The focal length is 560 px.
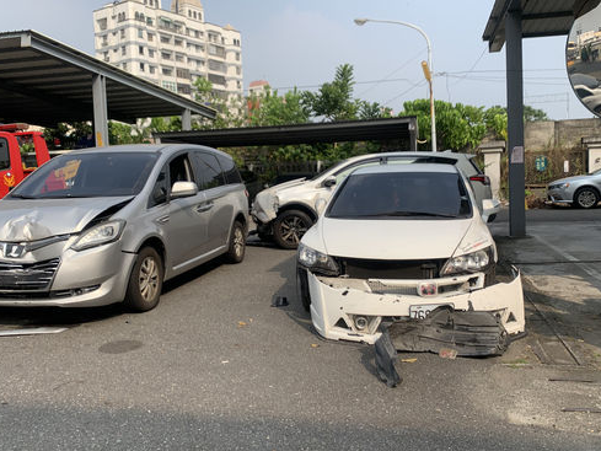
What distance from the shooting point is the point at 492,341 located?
4.20m

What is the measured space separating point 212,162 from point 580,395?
585 cm

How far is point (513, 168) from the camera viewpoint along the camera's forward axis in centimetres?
1057

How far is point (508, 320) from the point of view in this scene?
14.3 ft

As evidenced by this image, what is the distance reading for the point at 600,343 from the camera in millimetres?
4649

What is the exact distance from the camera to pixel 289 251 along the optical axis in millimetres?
10063

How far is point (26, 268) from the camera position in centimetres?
514

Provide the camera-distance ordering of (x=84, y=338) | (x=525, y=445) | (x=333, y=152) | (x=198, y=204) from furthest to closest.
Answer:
1. (x=333, y=152)
2. (x=198, y=204)
3. (x=84, y=338)
4. (x=525, y=445)

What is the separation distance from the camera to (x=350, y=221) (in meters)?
5.28

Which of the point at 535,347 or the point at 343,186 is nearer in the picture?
the point at 535,347

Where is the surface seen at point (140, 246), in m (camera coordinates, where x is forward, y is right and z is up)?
(5.82, -1.64, -0.21)

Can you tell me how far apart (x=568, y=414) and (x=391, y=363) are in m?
1.12

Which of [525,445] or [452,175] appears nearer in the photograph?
[525,445]

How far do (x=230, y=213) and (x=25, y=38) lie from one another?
860 centimetres

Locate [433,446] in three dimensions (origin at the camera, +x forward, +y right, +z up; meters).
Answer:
(3.03, 0.71, -1.18)

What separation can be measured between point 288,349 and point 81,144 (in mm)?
22860

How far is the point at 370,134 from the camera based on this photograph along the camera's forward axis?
18899 mm

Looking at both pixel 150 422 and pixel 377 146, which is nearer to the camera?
pixel 150 422

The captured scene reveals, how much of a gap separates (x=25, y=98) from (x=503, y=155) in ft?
60.6

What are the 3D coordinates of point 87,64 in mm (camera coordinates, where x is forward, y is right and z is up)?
(15892, -5994, 4541)

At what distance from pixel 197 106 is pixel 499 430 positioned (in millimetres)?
21238

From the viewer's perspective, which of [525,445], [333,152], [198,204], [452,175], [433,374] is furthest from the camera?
[333,152]

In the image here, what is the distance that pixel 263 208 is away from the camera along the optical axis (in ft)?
33.8
